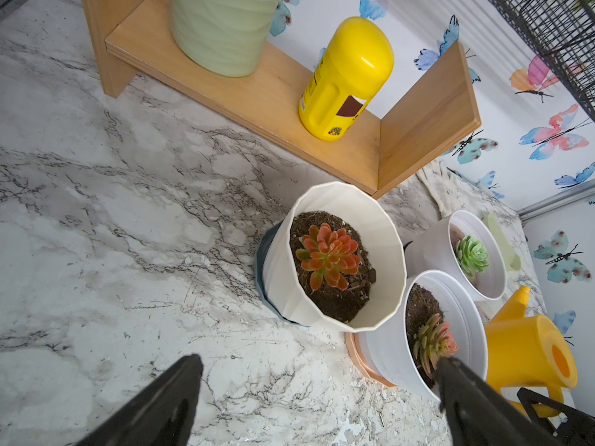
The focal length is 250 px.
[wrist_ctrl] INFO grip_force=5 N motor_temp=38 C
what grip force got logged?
The logged grip force was 5 N.

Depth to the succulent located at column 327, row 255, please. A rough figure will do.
24 centimetres

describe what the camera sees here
Three potted succulents sit on a marble-patterned surface beside a yellow watering can, with a wooden shelf holding a yellow bottle and a pale green container, and butterfly decor on the wall behind.

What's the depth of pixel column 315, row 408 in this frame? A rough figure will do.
29 centimetres

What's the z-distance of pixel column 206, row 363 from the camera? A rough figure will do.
26 centimetres

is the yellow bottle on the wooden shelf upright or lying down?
upright

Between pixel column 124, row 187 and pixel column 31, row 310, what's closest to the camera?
Pixel column 31, row 310

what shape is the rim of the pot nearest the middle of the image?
It's roughly round with a faceted, many-sided edge.

